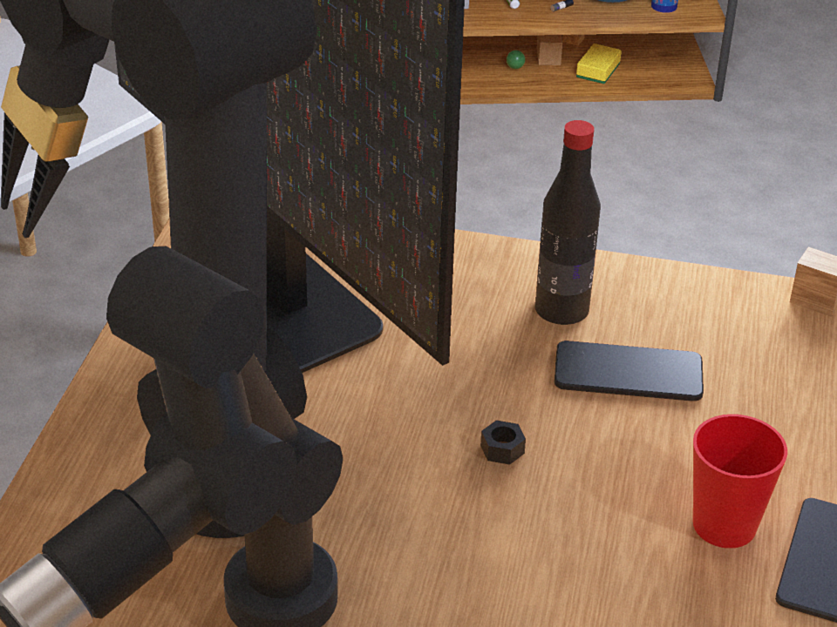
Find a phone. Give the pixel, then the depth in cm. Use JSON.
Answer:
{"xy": [629, 370], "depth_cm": 168.6}

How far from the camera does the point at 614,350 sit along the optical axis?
1.711 meters

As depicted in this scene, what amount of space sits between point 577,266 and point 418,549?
384 mm

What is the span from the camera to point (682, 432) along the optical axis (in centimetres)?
162.5

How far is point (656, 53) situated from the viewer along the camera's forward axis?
3490 millimetres

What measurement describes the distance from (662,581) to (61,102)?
0.707 m

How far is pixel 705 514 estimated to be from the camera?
4.866ft

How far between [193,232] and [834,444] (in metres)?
0.700

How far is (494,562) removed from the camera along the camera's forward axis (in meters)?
1.481

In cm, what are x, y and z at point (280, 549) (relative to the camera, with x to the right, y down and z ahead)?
(-11.6, 19.8, 135.8)

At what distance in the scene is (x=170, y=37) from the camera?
1168 mm

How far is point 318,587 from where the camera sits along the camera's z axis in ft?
4.614

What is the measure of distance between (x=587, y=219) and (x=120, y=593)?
28.51 inches

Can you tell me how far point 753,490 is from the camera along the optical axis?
144.1cm

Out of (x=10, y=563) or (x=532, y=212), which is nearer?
(x=10, y=563)

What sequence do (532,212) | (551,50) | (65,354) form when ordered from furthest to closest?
(551,50) > (532,212) > (65,354)

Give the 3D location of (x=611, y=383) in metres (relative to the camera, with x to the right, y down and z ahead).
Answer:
(0.199, 0.072, 1.669)

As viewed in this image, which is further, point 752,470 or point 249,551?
point 752,470

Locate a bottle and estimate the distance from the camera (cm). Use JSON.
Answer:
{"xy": [569, 232], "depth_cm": 168.1}
